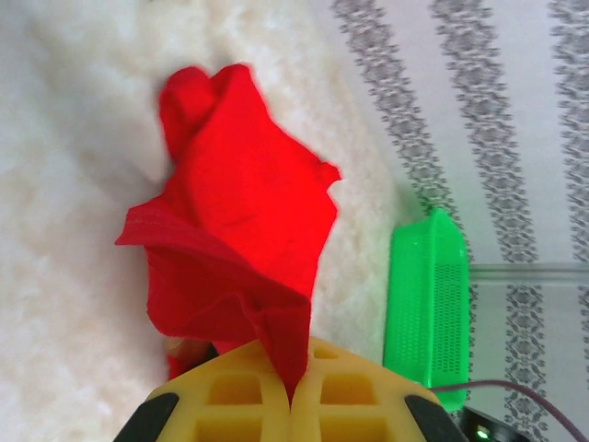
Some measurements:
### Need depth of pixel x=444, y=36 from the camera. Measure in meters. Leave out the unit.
0.535

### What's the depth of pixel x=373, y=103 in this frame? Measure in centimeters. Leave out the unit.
66.1

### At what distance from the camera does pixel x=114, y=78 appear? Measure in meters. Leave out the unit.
0.309

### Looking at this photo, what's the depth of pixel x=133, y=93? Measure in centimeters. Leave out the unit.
32.2

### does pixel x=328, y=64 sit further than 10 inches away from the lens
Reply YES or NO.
YES

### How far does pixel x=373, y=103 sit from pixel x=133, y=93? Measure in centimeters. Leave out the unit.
46.0

